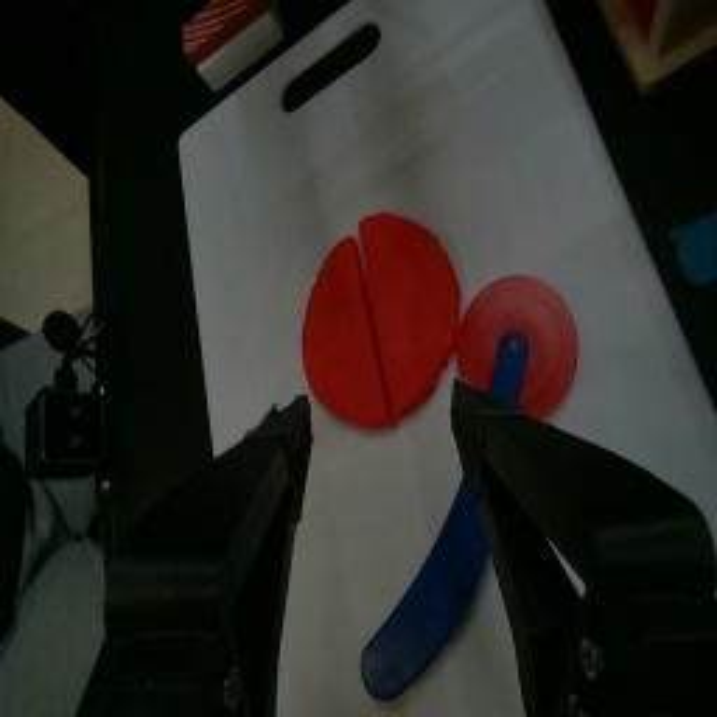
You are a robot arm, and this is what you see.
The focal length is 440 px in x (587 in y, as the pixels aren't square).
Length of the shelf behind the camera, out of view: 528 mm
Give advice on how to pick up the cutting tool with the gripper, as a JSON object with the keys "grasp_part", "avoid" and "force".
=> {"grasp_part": "the curved blue handle", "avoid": "the round red wheel", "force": "firm but moderate"}
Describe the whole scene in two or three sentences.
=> A white board with a slot-shaped handle hole lies on a dark surface, seen between two black gripper fingers. On it are a flat red disc split by a straight cut and a wheel-shaped cutter with a translucent red wheel and a curved blue handle. Other items, including a red and white object and a small black device with a cable, are partly visible around the edges.
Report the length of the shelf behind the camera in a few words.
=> 528 mm
Quick check: how far is the white cutting board at pixel <281, 197> from the blue-handled cutter at pixel <508, 373> (centimeters)? A rough figure will do.
=> 18 centimetres
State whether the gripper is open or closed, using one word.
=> Open
From the camera's viewpoint, is the white cutting board at pixel <281, 197> closer in than the blue-handled cutter at pixel <508, 373>?
=> no
